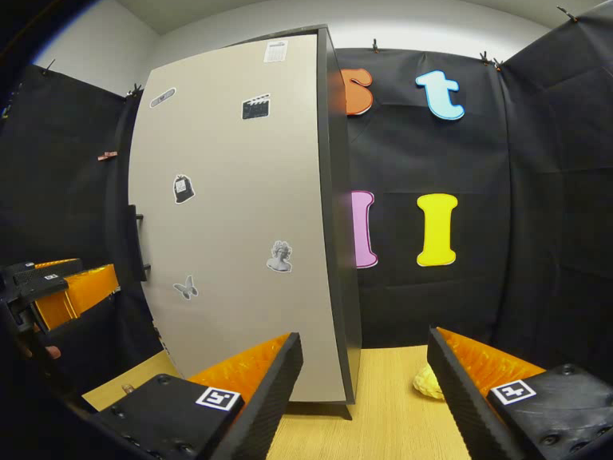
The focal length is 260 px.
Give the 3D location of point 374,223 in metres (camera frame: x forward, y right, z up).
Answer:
(0.766, 0.210, 0.023)

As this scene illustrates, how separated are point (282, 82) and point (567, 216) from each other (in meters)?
0.775

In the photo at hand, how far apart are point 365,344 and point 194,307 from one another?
2.190 ft

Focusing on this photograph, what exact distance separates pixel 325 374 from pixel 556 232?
2.397ft

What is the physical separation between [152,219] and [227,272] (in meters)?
0.173

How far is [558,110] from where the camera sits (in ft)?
1.251

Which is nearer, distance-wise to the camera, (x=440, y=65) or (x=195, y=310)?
(x=195, y=310)

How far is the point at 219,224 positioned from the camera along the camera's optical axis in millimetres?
344

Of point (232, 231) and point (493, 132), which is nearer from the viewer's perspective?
point (232, 231)

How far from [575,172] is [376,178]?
614 millimetres

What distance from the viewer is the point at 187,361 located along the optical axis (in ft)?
1.319

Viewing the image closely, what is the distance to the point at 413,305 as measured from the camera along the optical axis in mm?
768

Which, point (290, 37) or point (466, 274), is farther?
point (466, 274)

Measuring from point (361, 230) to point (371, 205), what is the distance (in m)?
0.093

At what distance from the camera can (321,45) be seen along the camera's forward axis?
11.12 inches

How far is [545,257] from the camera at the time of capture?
505mm

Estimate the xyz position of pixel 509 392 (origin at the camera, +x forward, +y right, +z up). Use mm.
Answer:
(48, 63, -66)

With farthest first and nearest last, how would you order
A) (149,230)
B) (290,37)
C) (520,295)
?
1. (520,295)
2. (149,230)
3. (290,37)

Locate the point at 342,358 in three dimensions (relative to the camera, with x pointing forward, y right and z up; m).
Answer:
(0.321, 0.041, -0.209)

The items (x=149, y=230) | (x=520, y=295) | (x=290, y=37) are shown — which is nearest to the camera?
(x=290, y=37)

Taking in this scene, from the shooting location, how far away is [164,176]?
0.363 m

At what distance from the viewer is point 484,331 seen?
717 millimetres

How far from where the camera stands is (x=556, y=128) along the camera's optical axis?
410 mm
